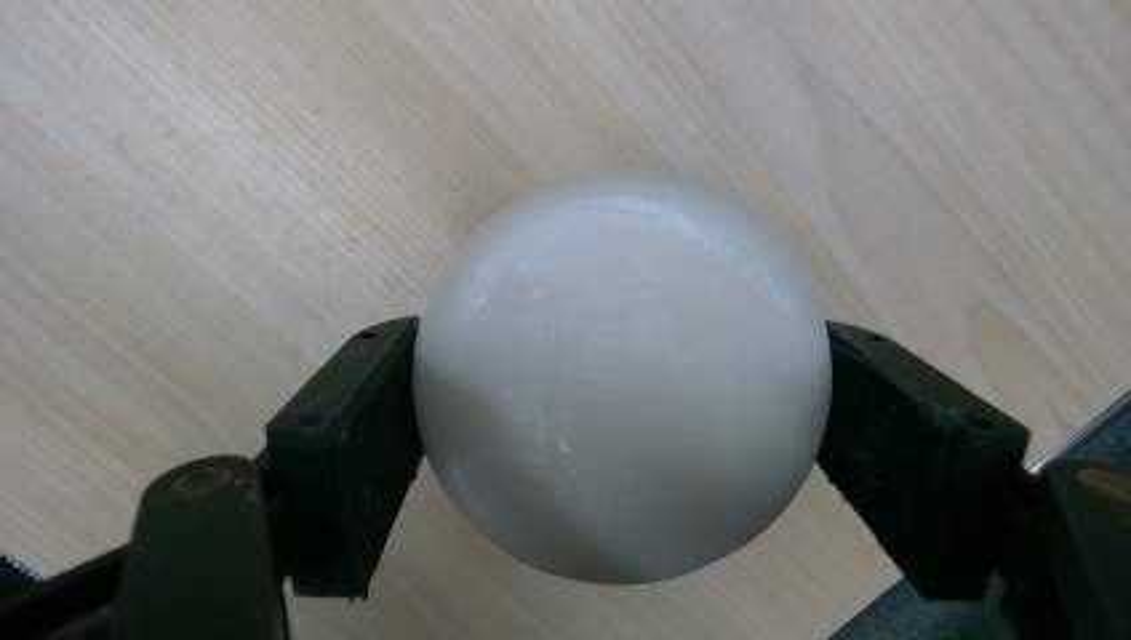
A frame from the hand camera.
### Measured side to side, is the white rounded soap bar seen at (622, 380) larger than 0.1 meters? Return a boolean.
false

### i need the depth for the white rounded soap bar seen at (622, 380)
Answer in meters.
I'd say 0.074 meters.

